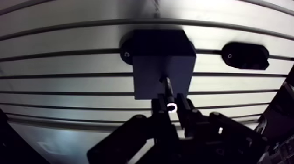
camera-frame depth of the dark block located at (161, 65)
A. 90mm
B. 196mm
B.
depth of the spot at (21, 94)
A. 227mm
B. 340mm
B.
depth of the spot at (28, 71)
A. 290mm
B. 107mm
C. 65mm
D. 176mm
A.
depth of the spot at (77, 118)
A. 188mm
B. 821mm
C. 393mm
C.
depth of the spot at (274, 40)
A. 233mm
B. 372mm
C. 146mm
A.
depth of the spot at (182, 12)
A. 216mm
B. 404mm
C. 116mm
A.
